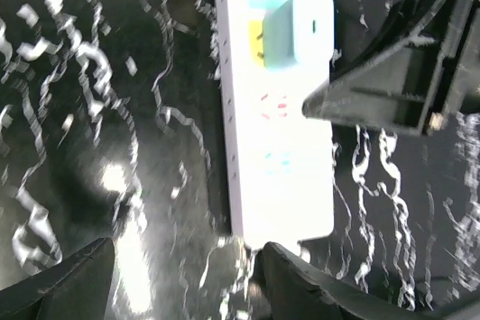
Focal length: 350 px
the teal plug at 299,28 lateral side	right
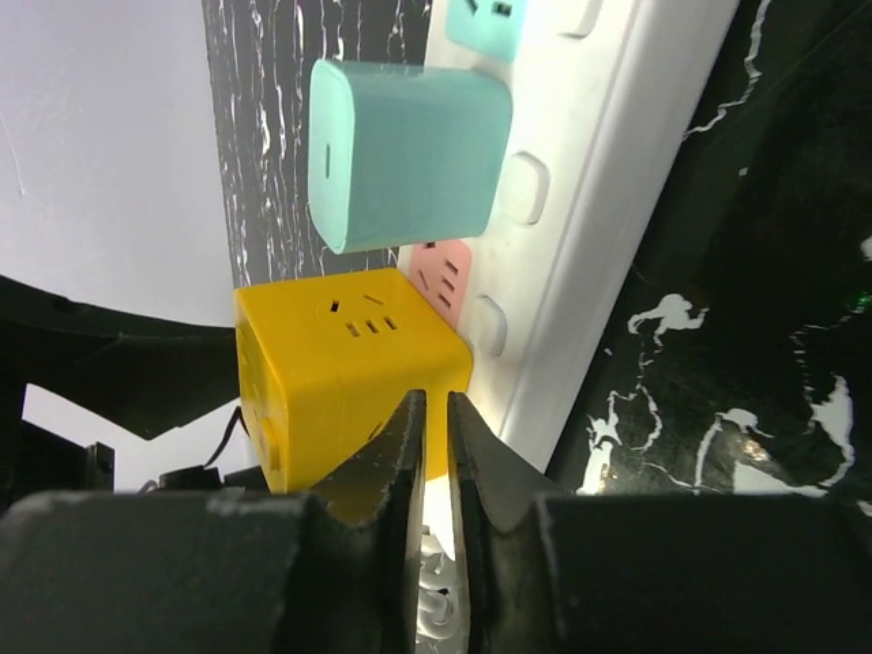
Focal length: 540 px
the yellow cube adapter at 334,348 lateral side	left
